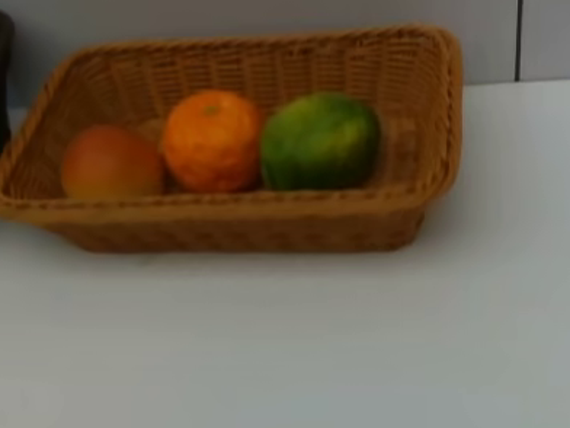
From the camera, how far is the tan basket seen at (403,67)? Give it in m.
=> Somewhere near 0.635 m.
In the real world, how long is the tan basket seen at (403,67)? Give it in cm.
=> around 28.7 cm
